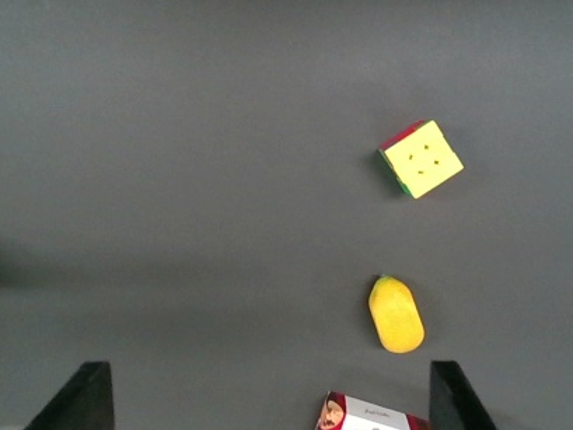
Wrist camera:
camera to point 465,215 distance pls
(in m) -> 0.584 m.
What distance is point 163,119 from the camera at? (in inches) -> 22.6 in.
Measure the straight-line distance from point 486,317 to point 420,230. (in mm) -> 126 mm.
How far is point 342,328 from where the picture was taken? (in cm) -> 61.1 cm.
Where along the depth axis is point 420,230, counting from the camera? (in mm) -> 588 mm.
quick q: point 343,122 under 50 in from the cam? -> Yes.
